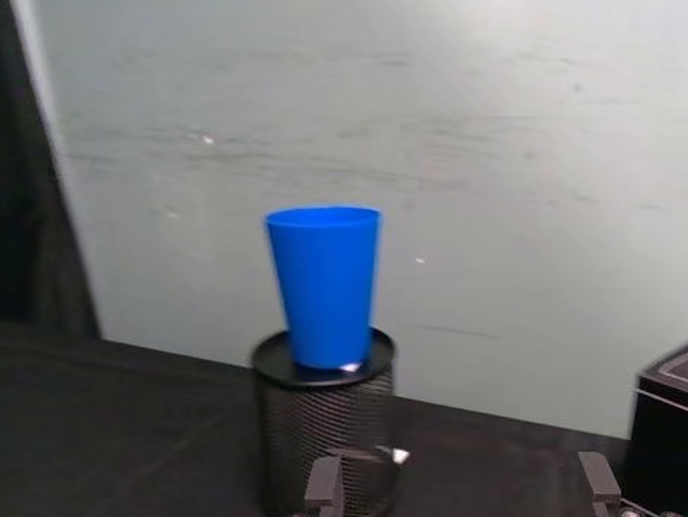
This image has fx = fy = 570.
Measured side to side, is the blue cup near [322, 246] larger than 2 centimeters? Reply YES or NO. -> YES
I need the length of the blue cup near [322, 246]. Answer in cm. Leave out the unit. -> 9.6
